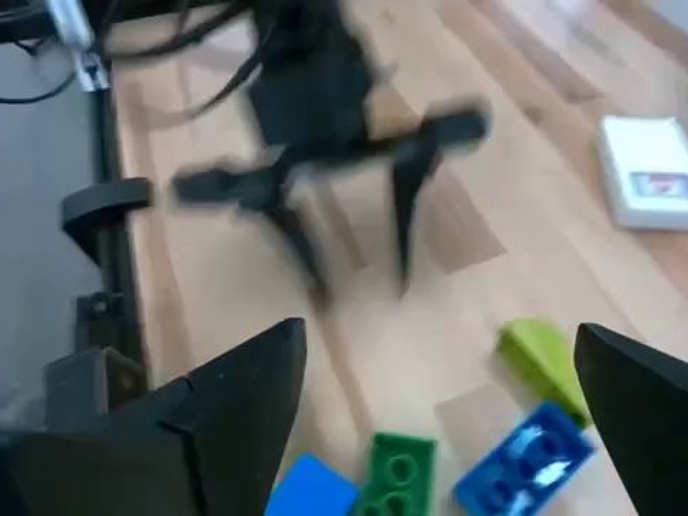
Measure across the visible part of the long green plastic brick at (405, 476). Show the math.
True size ≈ 3.1 cm
Edge pixels: (367, 473), (432, 479)
Size in pixels = √((432 − 367)² + (479 − 473)²) = 65 px
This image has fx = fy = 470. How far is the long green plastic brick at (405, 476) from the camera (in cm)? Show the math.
Depth = focal length × true size ÷ size in pixels = 470 × 3.1 ÷ 65 = 22.4 cm
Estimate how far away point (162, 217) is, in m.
0.329
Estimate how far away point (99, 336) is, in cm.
24.8
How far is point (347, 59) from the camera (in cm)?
20.2
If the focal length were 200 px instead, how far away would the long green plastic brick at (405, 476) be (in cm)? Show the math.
Depth = focal length × true size ÷ size in pixels = 200 × 3.1 ÷ 65 = 9.5 cm
